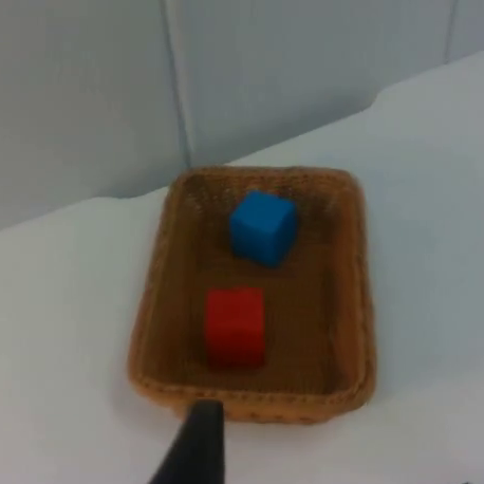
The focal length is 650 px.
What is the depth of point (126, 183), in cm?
78.5
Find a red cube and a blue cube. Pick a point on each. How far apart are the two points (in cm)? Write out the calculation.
Red cube: pixel (234, 311), depth ≈ 54.9 cm
Blue cube: pixel (264, 222), depth ≈ 62.4 cm
Offset in the image plane ≈ 8.7 cm
Depth offset = 62.4 - 54.9 = 7.5 cm
Straight-line distance = √(offset in the image plane² + depth offset²) = √(8.7² + 7.5²) = 11.5 cm
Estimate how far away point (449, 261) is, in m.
0.653
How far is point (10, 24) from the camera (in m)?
0.608
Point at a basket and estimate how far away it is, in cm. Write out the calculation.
Pixel: (318, 374)
Edge pixels: (143, 293), (370, 296)
Apparent size = √((370 - 143)² + (296 - 293)²) = 227 px
Real size ≈ 19.4 cm
Distance = focal length · real size / apparent size = 650 · 19.4 / 227 = 55.6 cm
